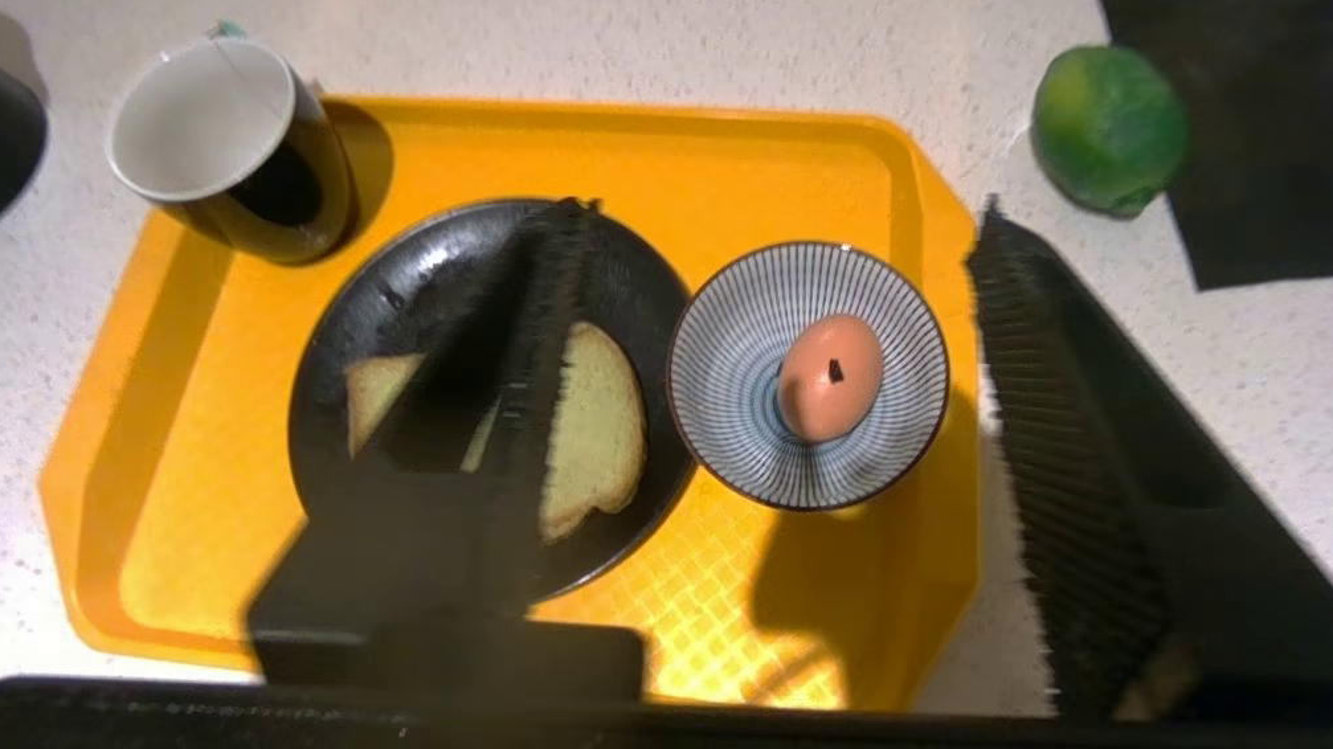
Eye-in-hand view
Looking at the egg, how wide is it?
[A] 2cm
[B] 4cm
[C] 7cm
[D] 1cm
[B] 4cm
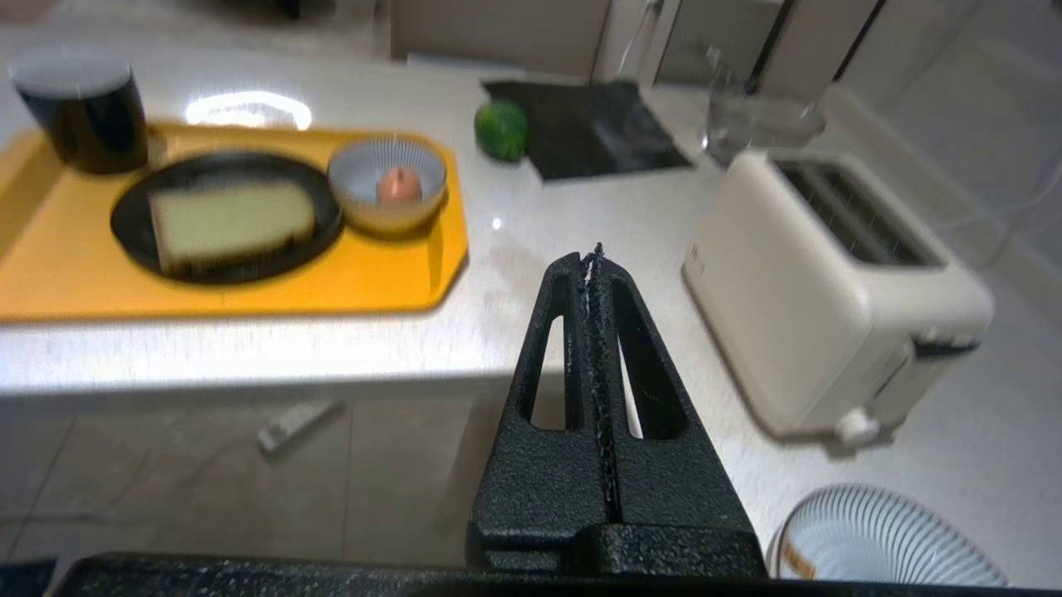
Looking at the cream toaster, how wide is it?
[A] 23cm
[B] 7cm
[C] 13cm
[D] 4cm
[A] 23cm
